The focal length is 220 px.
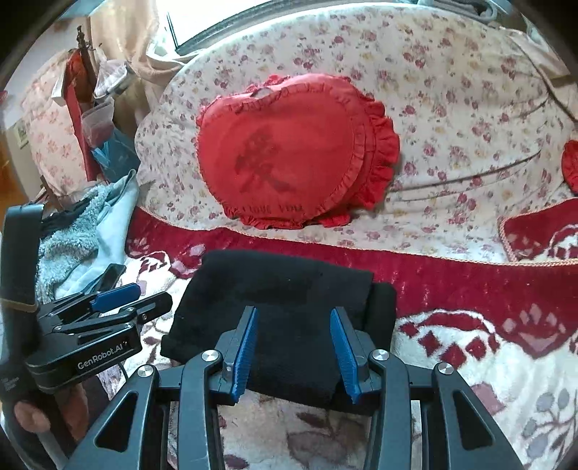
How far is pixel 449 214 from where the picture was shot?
36.2 cm

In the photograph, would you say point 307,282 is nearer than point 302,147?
Yes

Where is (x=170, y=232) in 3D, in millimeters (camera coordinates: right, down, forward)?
(-298, -61, 497)

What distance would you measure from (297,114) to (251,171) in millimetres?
137

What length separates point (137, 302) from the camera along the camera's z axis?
142mm

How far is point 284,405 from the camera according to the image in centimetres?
17.3

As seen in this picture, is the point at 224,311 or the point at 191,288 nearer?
the point at 224,311

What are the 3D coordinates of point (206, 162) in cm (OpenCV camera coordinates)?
(-18.2, -20.5, 42.8)

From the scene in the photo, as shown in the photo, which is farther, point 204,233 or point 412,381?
point 204,233

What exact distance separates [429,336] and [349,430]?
118 millimetres

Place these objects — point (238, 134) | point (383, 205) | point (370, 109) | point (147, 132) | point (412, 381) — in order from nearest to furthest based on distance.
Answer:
1. point (412, 381)
2. point (370, 109)
3. point (238, 134)
4. point (383, 205)
5. point (147, 132)

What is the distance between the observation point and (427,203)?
1.230 ft

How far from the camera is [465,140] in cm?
30.4

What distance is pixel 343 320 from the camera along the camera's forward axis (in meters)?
0.10

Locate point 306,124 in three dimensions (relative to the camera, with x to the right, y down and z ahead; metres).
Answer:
(0.027, -0.217, 0.322)

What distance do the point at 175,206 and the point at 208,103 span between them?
1.098 ft

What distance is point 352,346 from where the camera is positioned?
0.08 meters

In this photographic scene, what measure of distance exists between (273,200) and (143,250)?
359mm

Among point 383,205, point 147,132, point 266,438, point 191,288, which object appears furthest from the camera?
point 147,132

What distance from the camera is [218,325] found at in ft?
0.66

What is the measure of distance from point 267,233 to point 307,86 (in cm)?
28.6

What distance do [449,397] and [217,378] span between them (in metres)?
0.08

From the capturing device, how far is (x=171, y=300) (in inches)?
6.82
